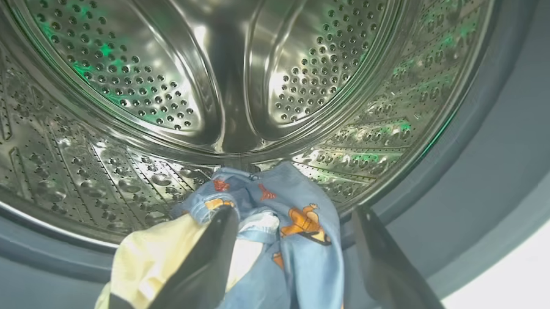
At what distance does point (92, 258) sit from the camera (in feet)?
0.662

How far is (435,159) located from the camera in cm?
17.2

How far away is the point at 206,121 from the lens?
0.482 metres

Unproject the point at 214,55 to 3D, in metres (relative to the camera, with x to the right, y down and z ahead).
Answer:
(-0.081, -0.134, 0.429)

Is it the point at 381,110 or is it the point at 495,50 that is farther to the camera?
the point at 381,110

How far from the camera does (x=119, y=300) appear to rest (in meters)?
0.157

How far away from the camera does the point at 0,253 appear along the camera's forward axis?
0.552ft

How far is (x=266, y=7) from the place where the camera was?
403mm

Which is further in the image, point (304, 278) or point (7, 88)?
point (7, 88)

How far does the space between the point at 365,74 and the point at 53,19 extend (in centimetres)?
42.0

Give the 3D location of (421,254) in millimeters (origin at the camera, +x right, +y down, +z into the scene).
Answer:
(80, 55, 153)

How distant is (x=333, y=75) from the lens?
1.532 ft

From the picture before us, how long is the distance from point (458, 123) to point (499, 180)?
0.146 ft

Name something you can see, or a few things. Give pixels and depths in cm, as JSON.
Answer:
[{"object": "clothes", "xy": [291, 278], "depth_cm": 15.7}]

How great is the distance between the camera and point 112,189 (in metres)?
0.384

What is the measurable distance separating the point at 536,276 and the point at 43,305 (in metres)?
0.283

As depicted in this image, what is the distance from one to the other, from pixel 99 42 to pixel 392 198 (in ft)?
1.372
